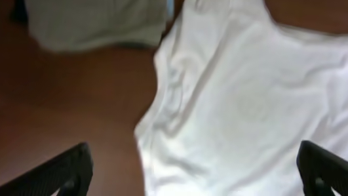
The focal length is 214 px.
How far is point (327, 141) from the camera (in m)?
0.42
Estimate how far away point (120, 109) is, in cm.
43.4
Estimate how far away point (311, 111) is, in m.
0.43
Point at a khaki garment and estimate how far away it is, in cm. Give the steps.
Pixel: (94, 2)
Edge pixels: (25, 5), (166, 5)
Size in pixels = 166 - 25 = 141 px
True size ≈ 26.5 cm
Distance from the camera = focal length · true size / size in pixels = 214 · 26.5 / 141 = 40.2 cm
